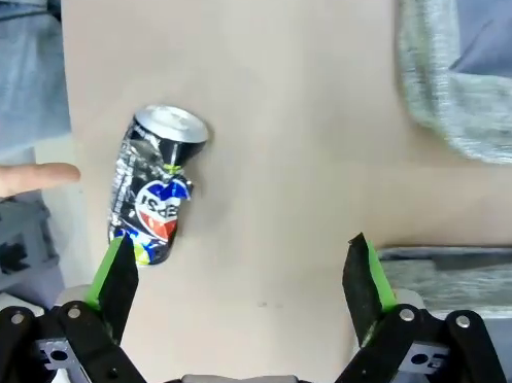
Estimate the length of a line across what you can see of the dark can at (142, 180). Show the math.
True span ≈ 5.4 cm
Endpoints: (116, 173), (189, 195)
Span in pixels = sqrt((189 - 116)^2 + (195 - 173)^2) = 76 px
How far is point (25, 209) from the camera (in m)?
1.559
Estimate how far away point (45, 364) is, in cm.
8.9
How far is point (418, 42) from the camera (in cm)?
16.6
